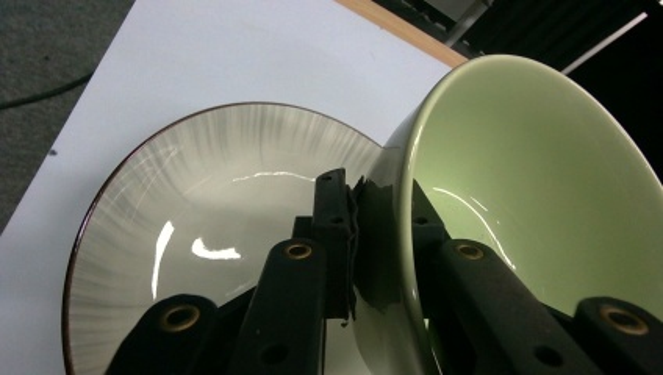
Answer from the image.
**need distance the spot at (x=22, y=338) to the striped plate at pixel (x=194, y=194)
Use cm. Leave out the unit.**
7.5

**I'd like the distance from the camera to the striped plate at pixel (x=194, y=194). Use cm. Leave out the unit.**
15.5

**Is the spot at (x=559, y=202) nearer than 40 centimetres to the camera or not? Return a boolean.**
true

**The spot at (x=338, y=263) is how far from the camera? Use cm. Leave out the unit.**
7.9

**Estimate depth: the spot at (x=130, y=146). Use cm. Leave out the unit.**
16.0

**Need to know the nearer one: the spot at (x=335, y=85) or the spot at (x=136, y=216).**
spot at (x=136, y=216)

**From where this photo was taken, how far away is the spot at (x=22, y=338)? Use cm. Leave out the unit.**
11.0

